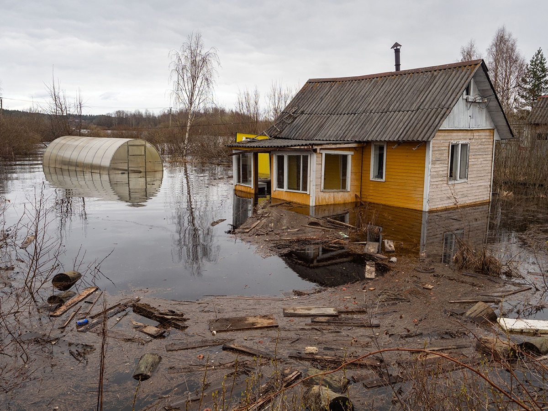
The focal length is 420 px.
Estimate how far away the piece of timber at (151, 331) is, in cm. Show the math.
Edges: (138, 328), (163, 334)
Physical size: about 39.0 cm
Apparent size = sqrt((163 - 138)^2 + (334 - 328)^2) = 26 px
Distance = focal length * physical size / apparent size = 420 * 39.0 / 26 = 630.0 cm
